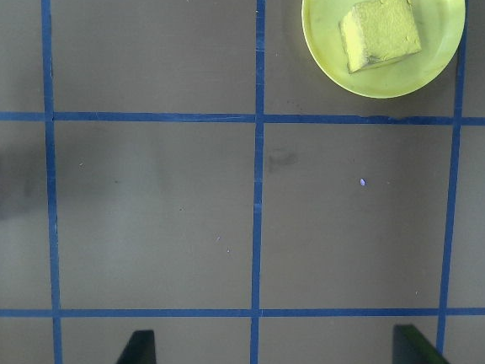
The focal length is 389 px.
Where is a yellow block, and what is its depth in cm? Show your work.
Location: (380, 29)
Endpoints: (341, 41), (415, 23)
Apparent span = √((415 − 341)² + (41 − 23)²) = 76 px
Real span ≈ 7.9 cm
Depth = focal length × real span ÷ apparent span = 389 × 7.9 ÷ 76 = 40.4 cm
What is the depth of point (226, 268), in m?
0.483
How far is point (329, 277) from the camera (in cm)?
48.9
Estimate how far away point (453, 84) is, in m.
0.465
